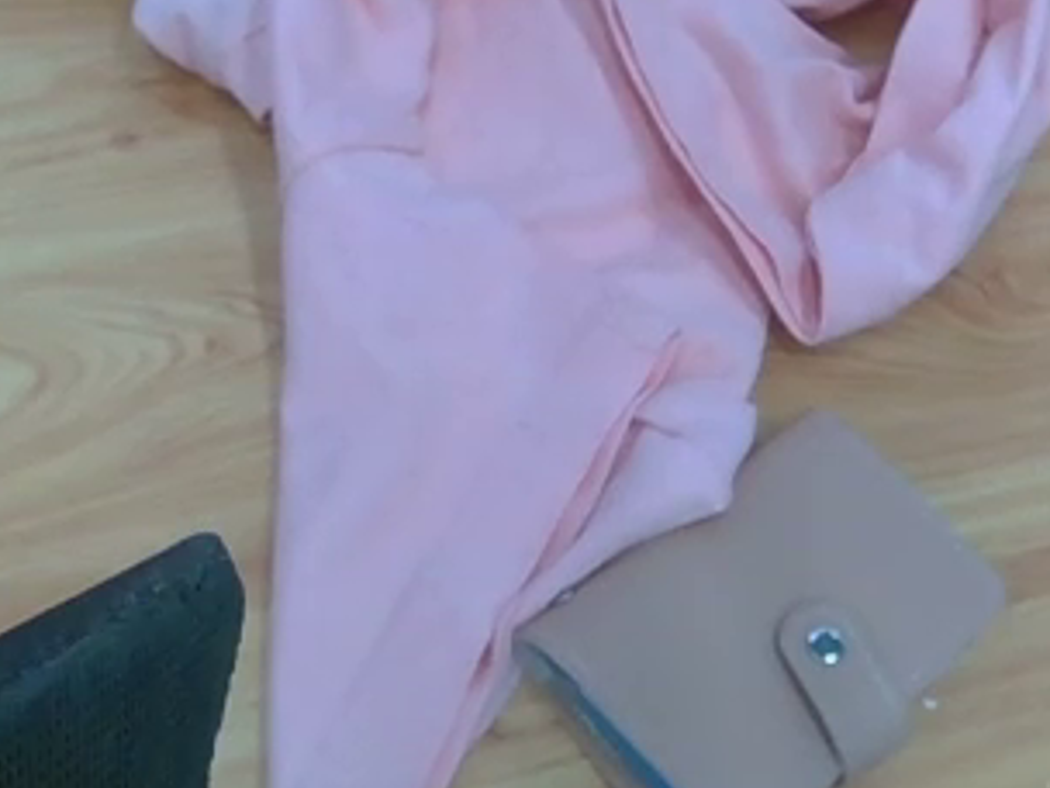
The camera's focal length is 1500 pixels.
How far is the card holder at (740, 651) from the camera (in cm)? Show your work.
Actual size ≈ 7.4 cm
Opposite edges: (688, 529), (868, 765)
Size in pixels = √((868 - 688)² + (765 - 529)²) = 297 px
Distance from the camera = focal length × actual size / size in pixels = 1500 × 7.4 / 297 = 37.4 cm
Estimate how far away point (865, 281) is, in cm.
41.9
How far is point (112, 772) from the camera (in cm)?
11.7
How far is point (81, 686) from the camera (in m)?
0.11
